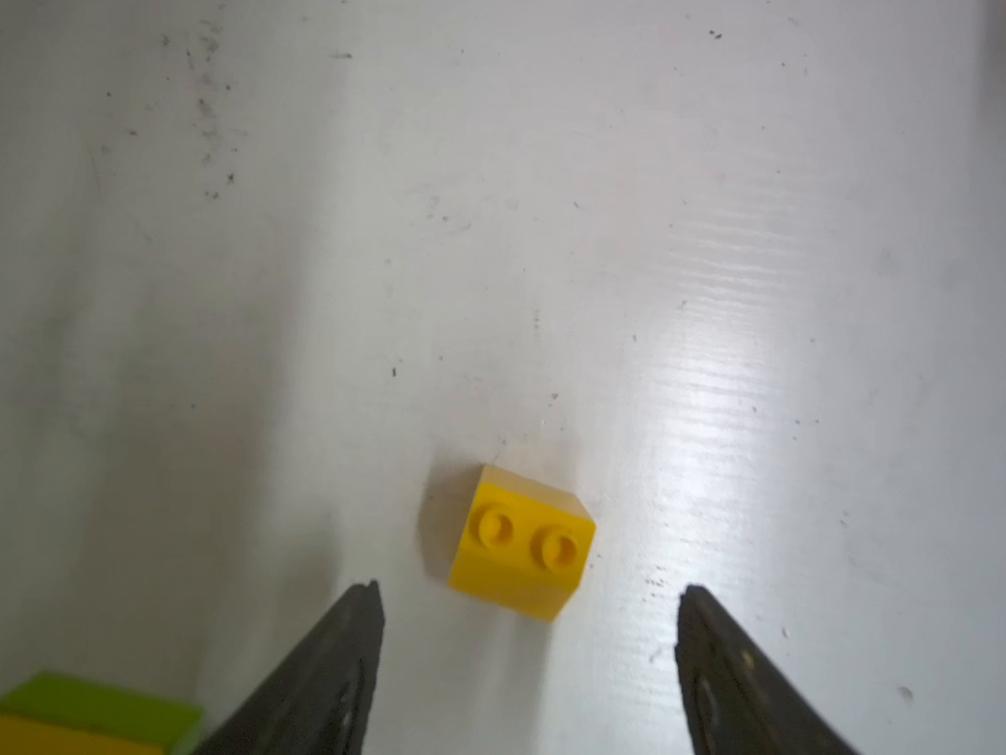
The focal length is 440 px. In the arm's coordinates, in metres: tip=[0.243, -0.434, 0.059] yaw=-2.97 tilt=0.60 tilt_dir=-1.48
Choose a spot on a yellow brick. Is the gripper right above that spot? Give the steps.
Yellow brick: pixel (522, 547)
Spot straight below the gripper: (527, 588)
Error right in the image ≈ -0.001 m
Error up in the image ≈ 0.009 m
Image right, in the arm's axes = (cos(yaw), sin(yaw)) = (cos(-2.97), sin(-2.97)) = (-0.985, -0.171)
Image up, in the arm's axes = (-sin(yaw), cos(yaw)) = (0.171, -0.985)
Move = error right · image right + error up · image up = -0.001 · (-0.985, -0.171) + 0.009 · (0.171, -0.985) = (0.003, -0.009) m
Target = tip + move = (0.243, -0.434) + (0.003, -0.009) = (0.246, -0.443) m
Length of the move = √(0.003² + (-0.009)²) = 0.009 m
Lined up (within 0.02 m)? 0.009 < 0.02, so yes
